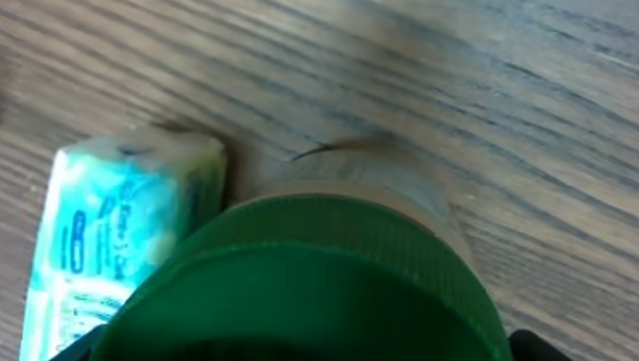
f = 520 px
**Question:** How far back from the lens is the green cap located at (308, 319) in mm? No need to be exact. Don't use digits.
**Answer:** Sixty-nine millimetres.

**Question:** How far back from the lens is the spot at (387, 274) in mm? No need to be exact. Don't use digits.
**Answer:** Sixty-six millimetres.

**Question:** How far back from the lens is the spot at (567, 10) in mm? No need to be exact. Don't use digits.
**Answer:** One hundred thirty-three millimetres.

**Question:** How far back from the lens is the spot at (300, 344) in mm? No need to be exact. Don't use digits.
**Answer:** Sixty-nine millimetres.

**Question:** How far back from the lens is the spot at (155, 348) in mm? No need to be exact. Don't use digits.
**Answer:** Seventy-two millimetres.

**Question:** How far back from the lens is the spot at (58, 358) in mm? No need to be exact. Don't use digits.
**Answer:** Seventy-nine millimetres.

